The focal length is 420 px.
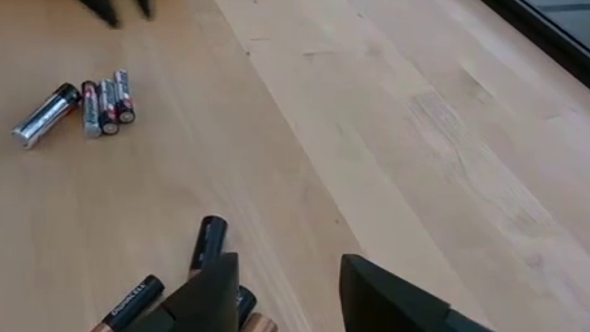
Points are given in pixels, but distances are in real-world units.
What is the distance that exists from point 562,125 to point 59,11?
40.7 centimetres

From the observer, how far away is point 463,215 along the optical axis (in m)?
0.268

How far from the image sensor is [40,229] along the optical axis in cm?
19.7

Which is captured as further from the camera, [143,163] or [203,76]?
[203,76]

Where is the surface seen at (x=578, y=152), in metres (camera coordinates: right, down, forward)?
(0.211, -0.009, 0.339)

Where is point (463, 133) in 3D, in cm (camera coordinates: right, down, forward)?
(12.2, -2.3, 32.4)

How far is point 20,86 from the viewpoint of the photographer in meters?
0.258

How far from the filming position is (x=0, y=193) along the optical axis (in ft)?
0.671

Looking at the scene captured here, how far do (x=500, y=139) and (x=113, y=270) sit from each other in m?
0.282

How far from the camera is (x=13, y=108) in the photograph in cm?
24.5

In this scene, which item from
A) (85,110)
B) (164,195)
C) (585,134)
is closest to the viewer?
(164,195)

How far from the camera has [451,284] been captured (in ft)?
0.759

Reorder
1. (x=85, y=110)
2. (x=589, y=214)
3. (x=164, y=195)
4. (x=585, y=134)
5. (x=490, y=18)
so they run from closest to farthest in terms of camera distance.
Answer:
(x=164, y=195) → (x=85, y=110) → (x=589, y=214) → (x=585, y=134) → (x=490, y=18)

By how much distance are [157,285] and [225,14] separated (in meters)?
0.258

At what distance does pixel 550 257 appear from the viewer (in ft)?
0.859

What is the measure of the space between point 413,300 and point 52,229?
0.611ft

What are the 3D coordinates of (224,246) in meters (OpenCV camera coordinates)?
(-0.037, 0.042, 0.215)

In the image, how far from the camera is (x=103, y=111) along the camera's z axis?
251 millimetres

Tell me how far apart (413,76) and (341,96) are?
0.077 meters

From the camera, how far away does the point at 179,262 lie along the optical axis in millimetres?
203

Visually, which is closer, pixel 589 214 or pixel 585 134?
pixel 589 214

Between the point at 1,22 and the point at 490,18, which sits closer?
the point at 1,22

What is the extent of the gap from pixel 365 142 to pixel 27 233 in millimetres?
210
